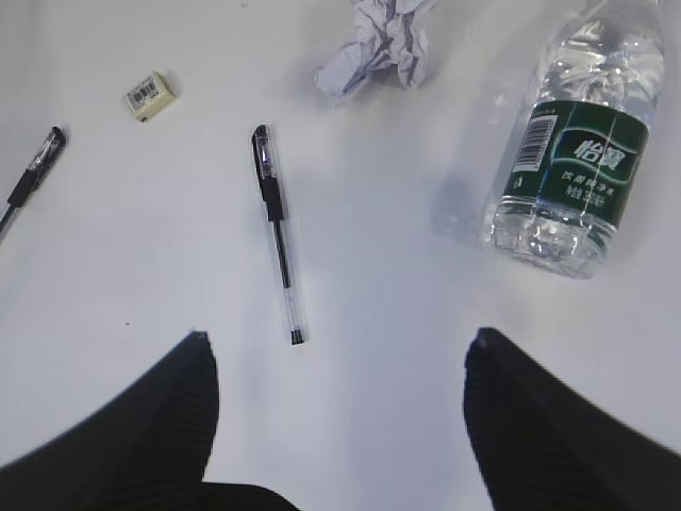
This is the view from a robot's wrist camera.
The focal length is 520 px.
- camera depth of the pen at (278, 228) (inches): 14.0
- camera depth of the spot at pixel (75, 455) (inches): 2.8
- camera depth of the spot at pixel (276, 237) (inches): 14.0
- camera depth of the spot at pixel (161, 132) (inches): 15.4
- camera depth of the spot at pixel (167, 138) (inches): 15.4
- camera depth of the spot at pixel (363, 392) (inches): 13.1
